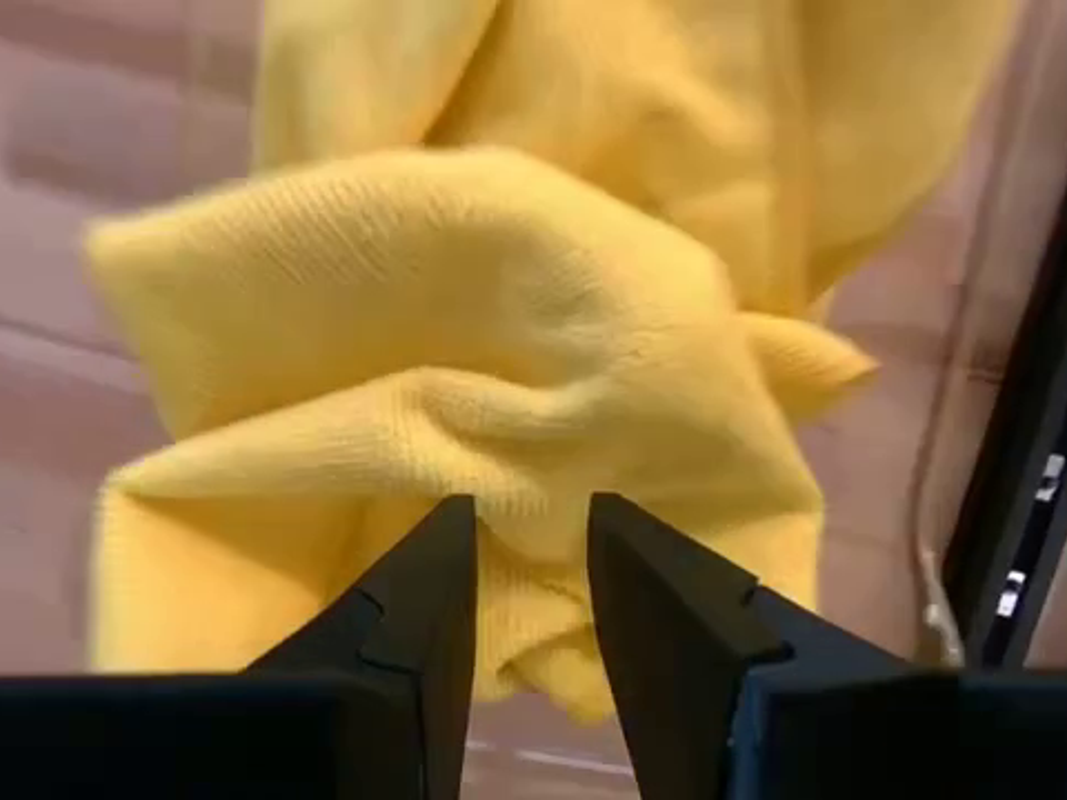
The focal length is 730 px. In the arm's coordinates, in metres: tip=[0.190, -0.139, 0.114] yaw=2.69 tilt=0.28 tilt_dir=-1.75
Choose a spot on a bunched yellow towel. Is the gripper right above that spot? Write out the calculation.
Bunched yellow towel: pixel (461, 354)
Spot straight below the gripper: (541, 499)
Offset right in the image ≈ -0.014 m
Offset up in the image ≈ 0.025 m
Image right, in the arm's axes = (cos(yaw), sin(yaw)) = (cos(2.69), sin(2.69)) = (-0.900, 0.436)
Image up, in the arm's axes = (-sin(yaw), cos(yaw)) = (-0.436, -0.900)
Move = offset right * image right + offset up * image up = -0.014 * (-0.900, 0.436) + 0.025 * (-0.436, -0.900) = (0.002, -0.029) m
New position = tip + move = (0.190, -0.139) + (0.002, -0.029) = (0.192, -0.168) m
Length of the move = sqrt(0.002^2 + (-0.029)^2) = 0.029 m
Lined up (within 0.02 m)? 0.029 >= 0.02, so no
